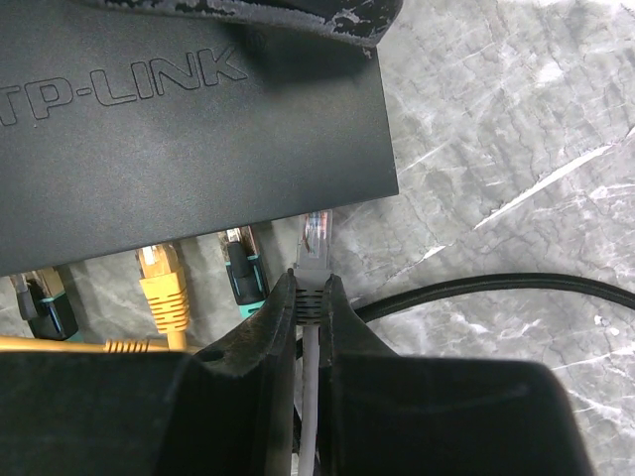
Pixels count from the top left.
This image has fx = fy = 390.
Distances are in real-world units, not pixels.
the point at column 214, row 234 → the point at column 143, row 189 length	3.6 cm.
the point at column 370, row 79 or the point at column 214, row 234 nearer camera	The point at column 370, row 79.
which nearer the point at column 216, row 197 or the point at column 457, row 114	The point at column 216, row 197.
